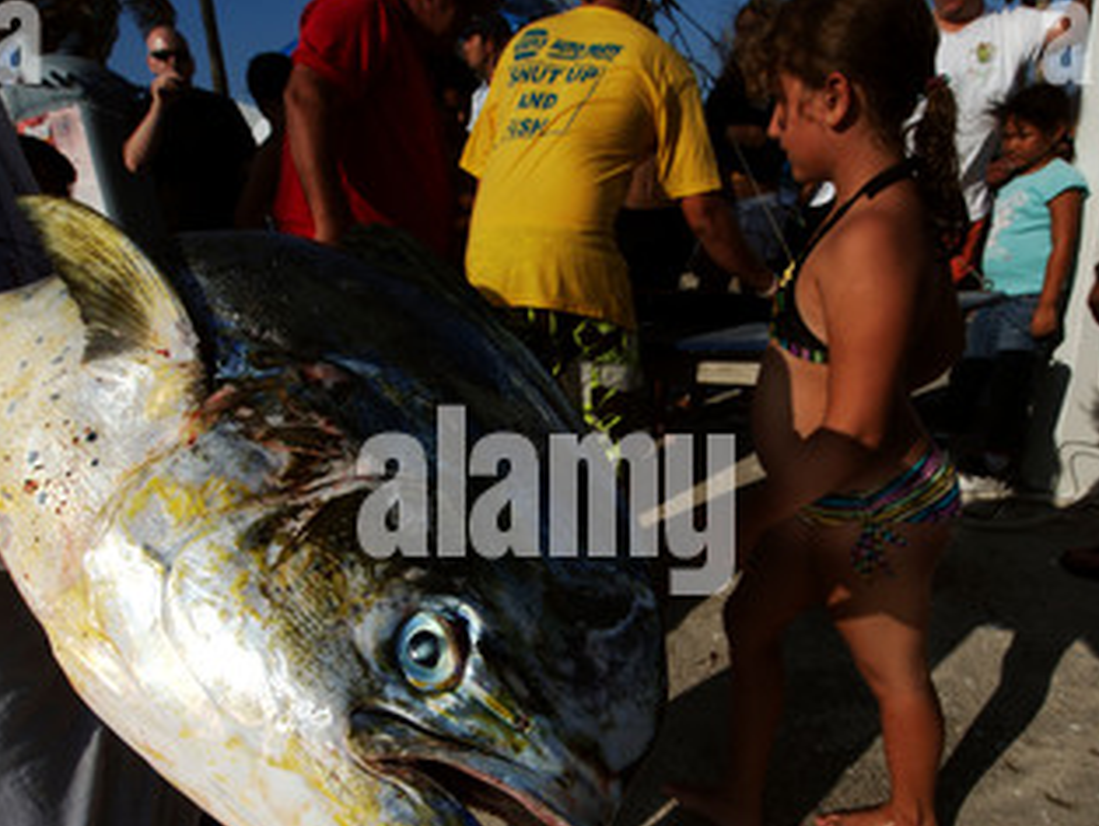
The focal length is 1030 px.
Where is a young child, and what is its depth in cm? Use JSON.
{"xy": [1016, 288], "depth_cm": 240.1}
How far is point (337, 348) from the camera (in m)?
0.66
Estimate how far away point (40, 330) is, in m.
0.66
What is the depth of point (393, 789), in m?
0.58
